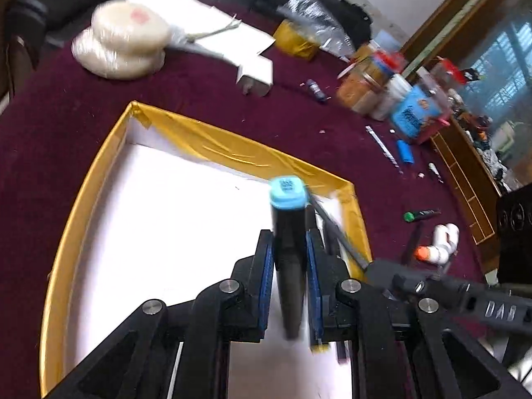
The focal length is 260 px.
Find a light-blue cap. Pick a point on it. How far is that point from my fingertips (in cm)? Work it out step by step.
Where the fingertips would meet: at (288, 239), depth ≈ 13.1 cm
Light-blue cap: at (287, 194), depth ≈ 9.6 cm
Ahead = object depth - fingertip depth = 9.6 - 13.1 = -3.5 cm
Right of the fingertips ≈ 0.0 cm
Down from the fingertips ≈ -2.7 cm
Total distance = sqrt(ahead^2 + right^2 + down^2) = sqrt((-3.5)^2 + 0.0^2 + (-2.7)^2) = 4.4 cm
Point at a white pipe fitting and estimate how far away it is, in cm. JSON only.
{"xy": [446, 235], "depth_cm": 36.4}
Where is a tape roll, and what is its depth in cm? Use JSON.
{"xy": [297, 39], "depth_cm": 49.7}
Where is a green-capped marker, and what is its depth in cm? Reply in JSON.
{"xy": [421, 216], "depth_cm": 39.1}
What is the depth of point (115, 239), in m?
0.140
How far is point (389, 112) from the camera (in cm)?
55.1
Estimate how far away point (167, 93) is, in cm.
25.2
